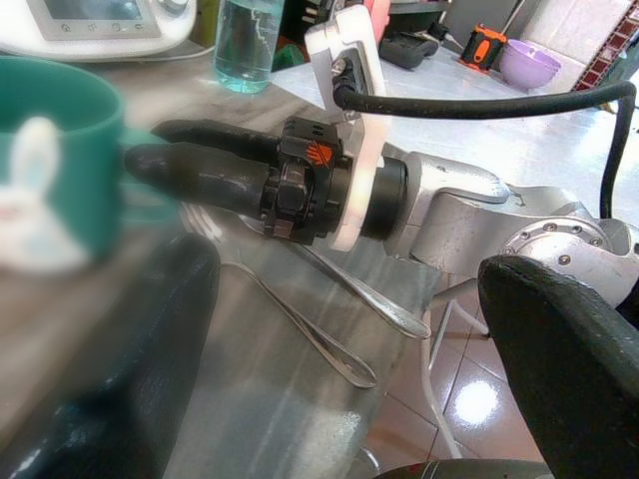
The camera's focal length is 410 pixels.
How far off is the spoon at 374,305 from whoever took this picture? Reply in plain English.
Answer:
Its depth is about 27.6 centimetres.
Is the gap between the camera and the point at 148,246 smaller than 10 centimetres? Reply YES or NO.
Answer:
NO
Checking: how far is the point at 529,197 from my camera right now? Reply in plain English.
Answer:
21.4 centimetres, roughly.
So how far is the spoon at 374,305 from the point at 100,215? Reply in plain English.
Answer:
Estimated: 17.4 centimetres.
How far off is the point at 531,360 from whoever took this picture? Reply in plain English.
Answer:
It's roughly 7.9 centimetres from the lens.
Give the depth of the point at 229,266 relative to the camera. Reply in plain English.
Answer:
26.4 centimetres from the camera.
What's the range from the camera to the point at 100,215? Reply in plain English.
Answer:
20.3 centimetres.
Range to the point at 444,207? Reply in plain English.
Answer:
I'd say 20.0 centimetres.
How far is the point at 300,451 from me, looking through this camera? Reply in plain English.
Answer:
Roughly 19.4 centimetres from the viewpoint.
